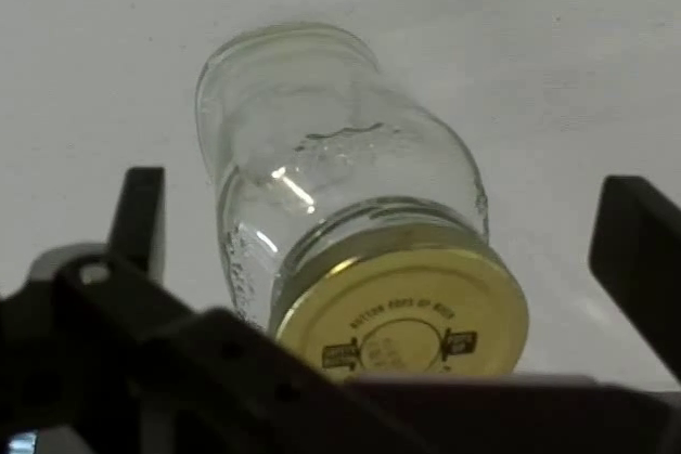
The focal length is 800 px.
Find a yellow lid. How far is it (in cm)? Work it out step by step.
Position in the image: (406, 302)
Edge pixels: (278, 303), (524, 297)
Apparent span = sqrt((524 - 278)^2 + (303 - 297)^2) = 246 px
Actual span: about 6.1 cm
Depth = focal length * actual span / apparent span = 800 * 6.1 / 246 = 19.8 cm
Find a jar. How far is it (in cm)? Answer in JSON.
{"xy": [367, 275], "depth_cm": 18.9}
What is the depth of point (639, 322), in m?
0.144
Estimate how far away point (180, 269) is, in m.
0.385
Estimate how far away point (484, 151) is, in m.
0.382
